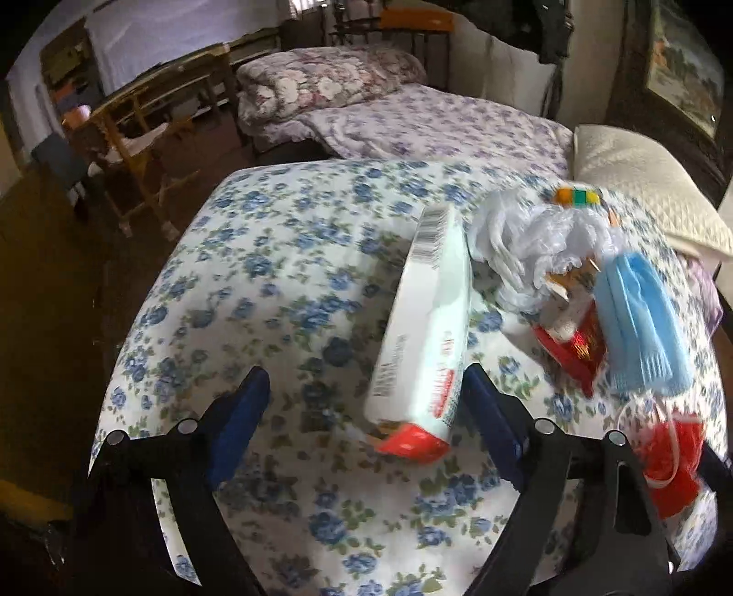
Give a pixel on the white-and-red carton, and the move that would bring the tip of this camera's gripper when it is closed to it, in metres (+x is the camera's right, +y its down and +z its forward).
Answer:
(425, 321), offset (0.020, -0.026, -0.037)

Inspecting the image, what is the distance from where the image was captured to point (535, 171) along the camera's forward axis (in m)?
0.523

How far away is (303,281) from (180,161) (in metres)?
2.022

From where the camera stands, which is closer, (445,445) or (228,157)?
(445,445)

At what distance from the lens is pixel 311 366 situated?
5.21 inches

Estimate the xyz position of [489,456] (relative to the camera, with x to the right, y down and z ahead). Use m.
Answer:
(0.053, 0.071, 0.100)

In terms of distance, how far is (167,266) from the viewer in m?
0.182

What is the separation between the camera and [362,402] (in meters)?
0.121

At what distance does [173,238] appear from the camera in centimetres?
101.1

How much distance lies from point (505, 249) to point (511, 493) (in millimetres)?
113

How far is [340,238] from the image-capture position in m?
0.183

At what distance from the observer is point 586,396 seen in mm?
107

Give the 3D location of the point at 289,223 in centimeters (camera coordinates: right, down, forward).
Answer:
(-5.8, -5.2, 19.8)

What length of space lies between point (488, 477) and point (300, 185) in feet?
0.790

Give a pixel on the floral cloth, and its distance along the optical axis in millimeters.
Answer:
(284, 274), 167 millimeters

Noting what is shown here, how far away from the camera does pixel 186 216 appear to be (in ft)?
3.638

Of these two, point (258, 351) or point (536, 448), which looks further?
point (258, 351)

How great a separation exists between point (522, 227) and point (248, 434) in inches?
5.73
